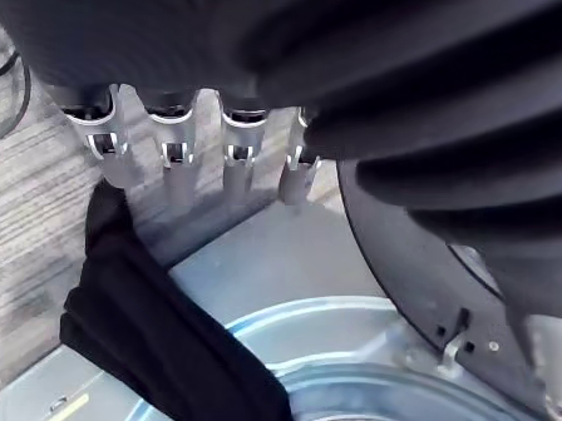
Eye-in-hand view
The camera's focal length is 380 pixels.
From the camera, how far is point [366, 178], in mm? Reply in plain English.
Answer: Along the camera's viewing axis, point [366, 178] is 84 mm out.
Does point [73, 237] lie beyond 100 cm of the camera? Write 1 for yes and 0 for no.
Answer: 0
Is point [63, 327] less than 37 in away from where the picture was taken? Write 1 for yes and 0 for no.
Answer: 1
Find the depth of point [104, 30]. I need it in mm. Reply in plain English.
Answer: The camera is separated from point [104, 30] by 69 mm.
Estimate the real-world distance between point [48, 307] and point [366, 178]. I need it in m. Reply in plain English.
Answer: As the crow flies, point [48, 307] to point [366, 178] is 0.619 m.
